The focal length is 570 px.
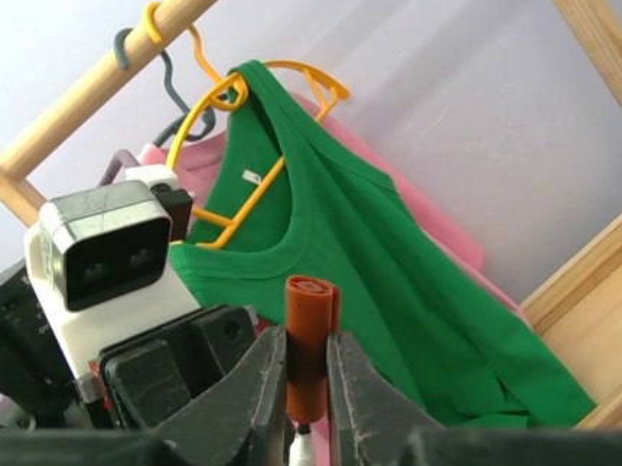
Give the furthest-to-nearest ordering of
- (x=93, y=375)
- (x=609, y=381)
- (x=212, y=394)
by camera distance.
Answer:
(x=609, y=381) > (x=93, y=375) > (x=212, y=394)

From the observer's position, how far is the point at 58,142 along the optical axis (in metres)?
0.503

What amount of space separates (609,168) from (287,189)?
0.499 m

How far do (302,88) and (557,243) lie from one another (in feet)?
1.343

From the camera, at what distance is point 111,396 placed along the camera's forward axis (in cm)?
20.5

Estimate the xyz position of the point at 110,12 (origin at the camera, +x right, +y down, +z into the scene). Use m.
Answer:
(-0.222, -0.244, 0.645)

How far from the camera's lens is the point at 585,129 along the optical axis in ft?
2.491

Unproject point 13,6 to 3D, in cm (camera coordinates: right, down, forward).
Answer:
(-32.2, -24.5, 63.0)

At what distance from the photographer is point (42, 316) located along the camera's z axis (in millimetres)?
265

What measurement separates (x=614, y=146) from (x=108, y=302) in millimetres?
746

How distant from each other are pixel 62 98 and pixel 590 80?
638 millimetres

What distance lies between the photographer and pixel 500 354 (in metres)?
0.587

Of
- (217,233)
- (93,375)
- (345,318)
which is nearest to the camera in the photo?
(93,375)

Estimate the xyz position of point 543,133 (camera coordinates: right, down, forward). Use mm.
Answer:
(306, -130, 752)

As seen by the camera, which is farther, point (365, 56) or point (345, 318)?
point (365, 56)

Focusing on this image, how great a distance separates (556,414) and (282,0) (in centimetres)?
55.2

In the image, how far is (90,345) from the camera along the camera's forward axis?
21.7 cm

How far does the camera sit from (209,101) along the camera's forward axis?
19.62 inches

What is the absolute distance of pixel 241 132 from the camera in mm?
527

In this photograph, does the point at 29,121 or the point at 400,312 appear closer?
the point at 400,312

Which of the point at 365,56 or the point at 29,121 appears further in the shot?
the point at 365,56

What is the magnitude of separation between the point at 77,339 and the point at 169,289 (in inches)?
1.69

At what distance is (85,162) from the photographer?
0.676 meters
